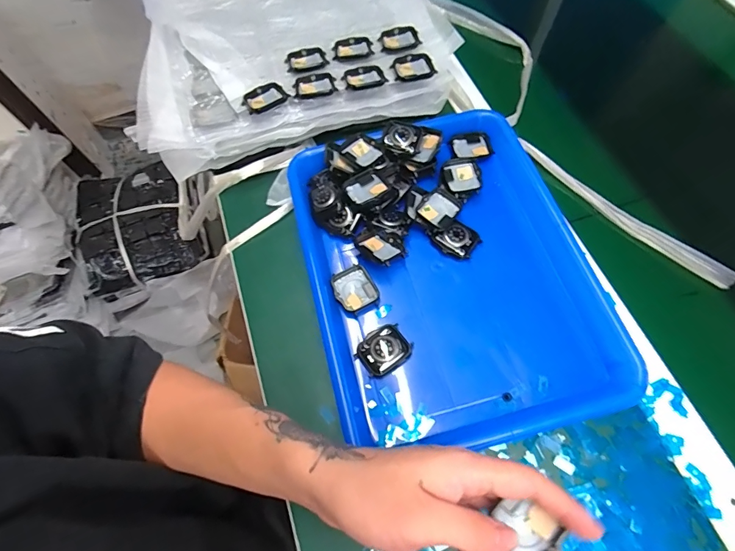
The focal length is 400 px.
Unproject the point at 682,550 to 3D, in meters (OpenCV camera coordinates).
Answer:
(0.230, 0.201, 0.293)

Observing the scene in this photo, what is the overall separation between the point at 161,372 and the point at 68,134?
1.257 metres

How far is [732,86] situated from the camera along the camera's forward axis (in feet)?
2.622

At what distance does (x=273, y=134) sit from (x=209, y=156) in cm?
7.4

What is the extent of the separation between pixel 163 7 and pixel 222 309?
2.398 ft

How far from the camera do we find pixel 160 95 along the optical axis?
0.466 metres

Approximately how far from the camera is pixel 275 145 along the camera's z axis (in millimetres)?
452

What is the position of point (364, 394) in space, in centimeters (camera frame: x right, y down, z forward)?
(-0.3, 10.4, 35.1)

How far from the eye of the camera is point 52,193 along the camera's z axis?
41.38 inches

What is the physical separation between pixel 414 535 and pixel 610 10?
106.6 cm

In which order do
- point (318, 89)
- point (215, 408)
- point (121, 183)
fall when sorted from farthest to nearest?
point (121, 183) → point (318, 89) → point (215, 408)

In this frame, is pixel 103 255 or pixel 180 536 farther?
pixel 103 255

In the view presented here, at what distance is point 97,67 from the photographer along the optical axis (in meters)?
1.272

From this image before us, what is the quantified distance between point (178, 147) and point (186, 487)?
33.3 cm

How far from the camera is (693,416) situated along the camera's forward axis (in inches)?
13.08

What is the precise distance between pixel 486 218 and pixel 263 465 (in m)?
0.306

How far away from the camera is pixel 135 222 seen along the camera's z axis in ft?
3.392

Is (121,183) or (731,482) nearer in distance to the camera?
(731,482)

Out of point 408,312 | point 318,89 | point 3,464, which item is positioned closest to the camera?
point 3,464

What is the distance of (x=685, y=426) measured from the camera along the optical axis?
327 mm

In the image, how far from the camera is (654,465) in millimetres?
318

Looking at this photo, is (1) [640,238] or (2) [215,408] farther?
(1) [640,238]

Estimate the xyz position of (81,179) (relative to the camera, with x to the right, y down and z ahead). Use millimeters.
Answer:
(-829, -278, 1161)
